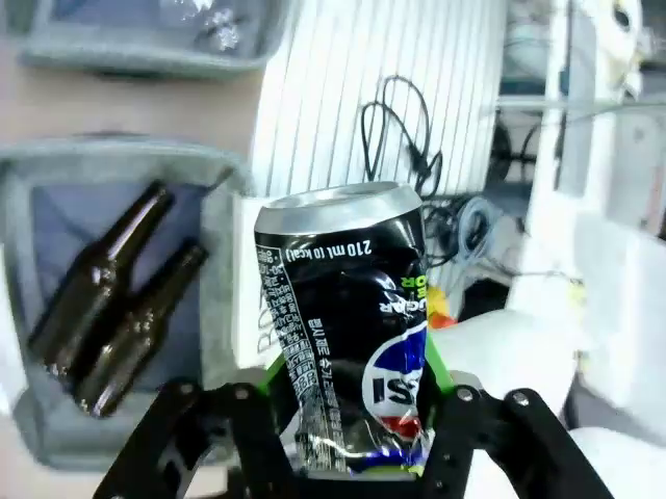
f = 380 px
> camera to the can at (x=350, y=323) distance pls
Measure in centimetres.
10.1 cm.
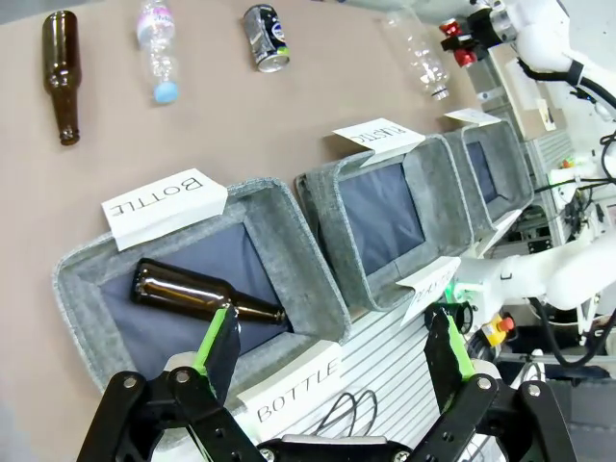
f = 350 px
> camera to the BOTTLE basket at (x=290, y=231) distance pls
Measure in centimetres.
43.9 cm.
